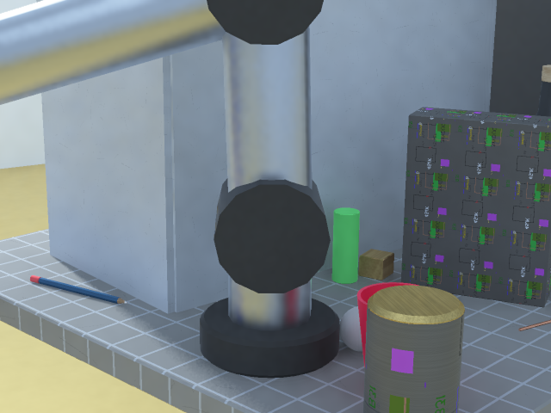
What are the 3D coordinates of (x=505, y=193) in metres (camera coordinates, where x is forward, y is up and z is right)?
(1.020, 0.014, 0.242)

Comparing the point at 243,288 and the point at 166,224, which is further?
the point at 166,224

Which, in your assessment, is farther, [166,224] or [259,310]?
[166,224]

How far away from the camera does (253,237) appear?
0.835 m

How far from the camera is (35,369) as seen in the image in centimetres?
250.3

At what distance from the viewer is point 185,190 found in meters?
0.985

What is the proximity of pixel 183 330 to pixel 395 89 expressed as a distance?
0.403 meters

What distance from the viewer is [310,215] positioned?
832 millimetres

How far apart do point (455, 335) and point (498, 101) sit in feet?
2.870

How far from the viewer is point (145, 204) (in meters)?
1.006

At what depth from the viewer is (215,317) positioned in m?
0.905

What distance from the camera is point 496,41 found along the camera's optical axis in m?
1.529

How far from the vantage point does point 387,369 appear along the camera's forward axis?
2.390 ft

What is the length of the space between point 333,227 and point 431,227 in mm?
110

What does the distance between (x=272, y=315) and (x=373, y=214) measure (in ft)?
1.124

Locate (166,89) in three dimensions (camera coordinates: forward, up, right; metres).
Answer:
(0.948, 0.114, -0.106)
